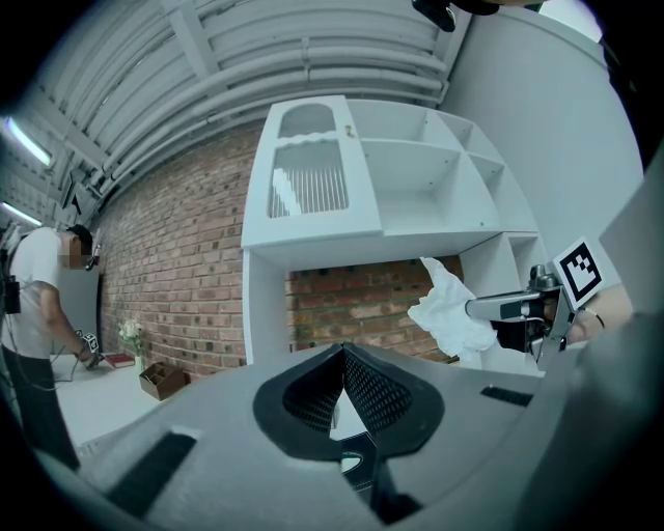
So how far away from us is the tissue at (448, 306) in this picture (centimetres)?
18.7 cm
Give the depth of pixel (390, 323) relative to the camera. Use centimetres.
56.0 cm
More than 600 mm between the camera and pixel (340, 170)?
No
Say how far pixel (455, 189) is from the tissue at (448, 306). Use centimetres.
54.1 cm
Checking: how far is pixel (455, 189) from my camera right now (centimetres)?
47.5 cm
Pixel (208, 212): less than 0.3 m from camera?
No
